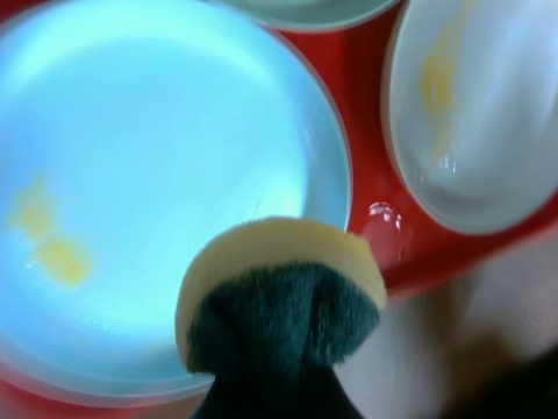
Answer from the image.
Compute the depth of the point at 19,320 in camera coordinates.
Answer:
About 17.3 cm.
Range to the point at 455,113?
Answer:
Maybe 25.2 cm.
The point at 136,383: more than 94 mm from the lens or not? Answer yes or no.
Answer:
yes
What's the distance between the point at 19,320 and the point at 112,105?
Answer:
Close to 10.8 cm.
